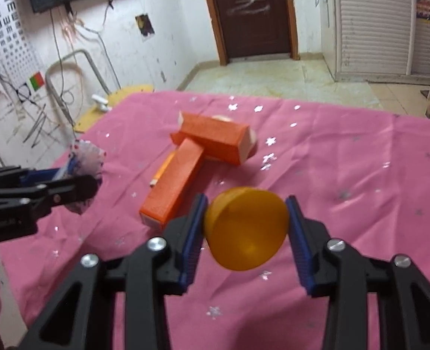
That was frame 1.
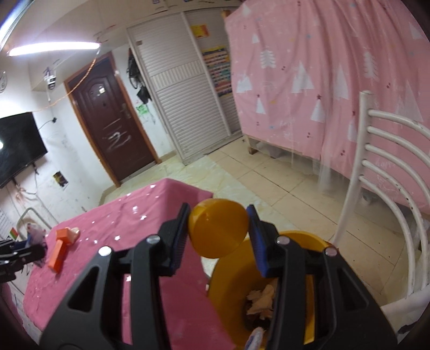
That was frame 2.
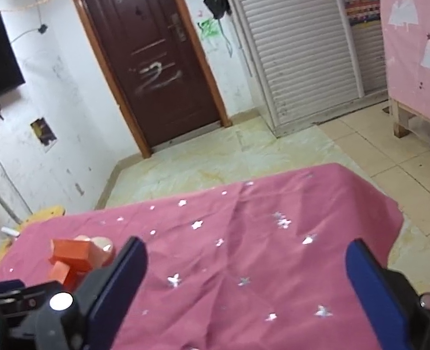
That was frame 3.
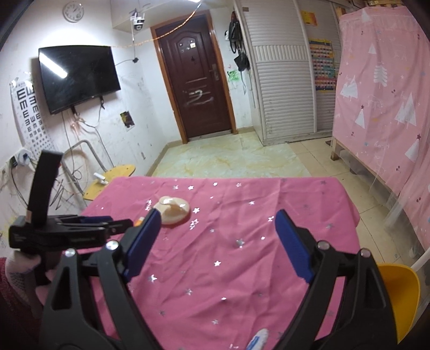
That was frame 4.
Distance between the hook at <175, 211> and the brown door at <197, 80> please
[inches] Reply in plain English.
Straight-line distance, the hook at <175, 211> to the brown door at <197, 80>: 96.4in.
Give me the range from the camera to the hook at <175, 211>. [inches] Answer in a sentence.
From where the picture was taken, the hook at <175, 211> is about 10.3in away.
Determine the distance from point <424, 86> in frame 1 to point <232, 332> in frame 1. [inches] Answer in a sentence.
In the real scene, point <424, 86> in frame 1 and point <232, 332> in frame 1 are separated by 95.7in, point to point.
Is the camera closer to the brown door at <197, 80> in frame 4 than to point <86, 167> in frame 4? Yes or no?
No.
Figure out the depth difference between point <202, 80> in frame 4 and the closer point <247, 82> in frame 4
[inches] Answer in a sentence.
Relative to point <247, 82> in frame 4, point <202, 80> in frame 4 is further back by 12.3in.
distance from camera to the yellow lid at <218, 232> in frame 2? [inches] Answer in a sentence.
By my estimate, the yellow lid at <218, 232> in frame 2 is 3.8in from the camera.
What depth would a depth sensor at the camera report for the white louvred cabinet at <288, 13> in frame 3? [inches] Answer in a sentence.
The distance between the lens and the white louvred cabinet at <288, 13> in frame 3 is 66.3in.
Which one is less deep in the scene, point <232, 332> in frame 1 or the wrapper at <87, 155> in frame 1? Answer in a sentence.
The nearer to the camera, of point <232, 332> in frame 1 and the wrapper at <87, 155> in frame 1, is point <232, 332> in frame 1.
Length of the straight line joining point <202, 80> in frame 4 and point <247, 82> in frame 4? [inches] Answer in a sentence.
The actual distance between point <202, 80> in frame 4 and point <247, 82> in frame 4 is close to 28.4in.
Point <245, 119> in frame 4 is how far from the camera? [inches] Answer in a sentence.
The estimated depth of point <245, 119> in frame 4 from the camera is 98.3in.
